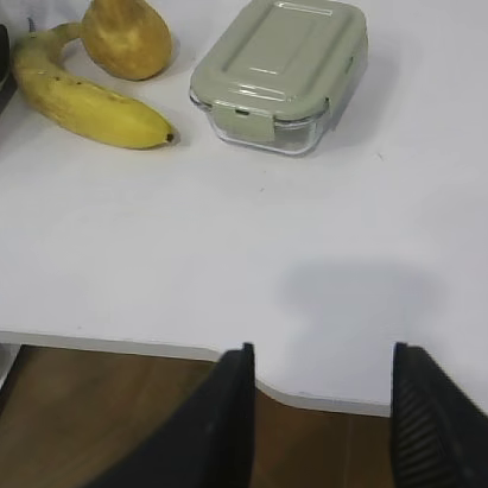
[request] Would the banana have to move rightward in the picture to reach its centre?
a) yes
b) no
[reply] a) yes
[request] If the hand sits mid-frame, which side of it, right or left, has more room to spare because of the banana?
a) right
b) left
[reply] a) right
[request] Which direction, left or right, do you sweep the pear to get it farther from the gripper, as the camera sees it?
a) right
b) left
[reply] b) left
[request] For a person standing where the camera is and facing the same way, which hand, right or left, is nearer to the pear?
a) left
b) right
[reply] a) left
